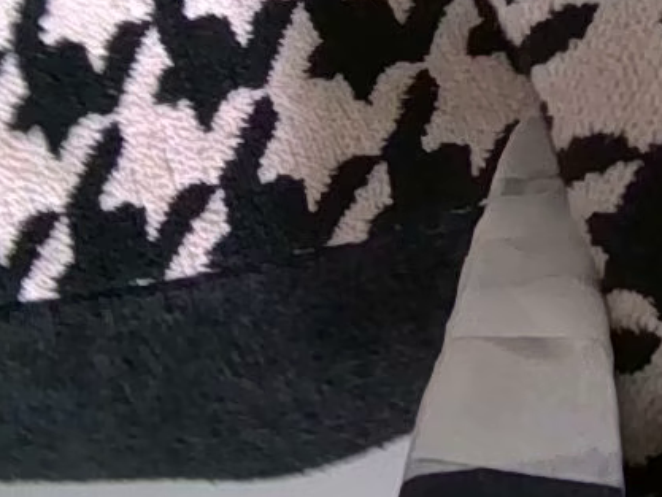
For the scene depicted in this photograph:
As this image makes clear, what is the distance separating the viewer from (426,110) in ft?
0.488

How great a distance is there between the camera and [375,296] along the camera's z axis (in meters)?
0.160

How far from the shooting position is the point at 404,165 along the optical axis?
0.502ft

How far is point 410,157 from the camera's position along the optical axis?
0.152 meters
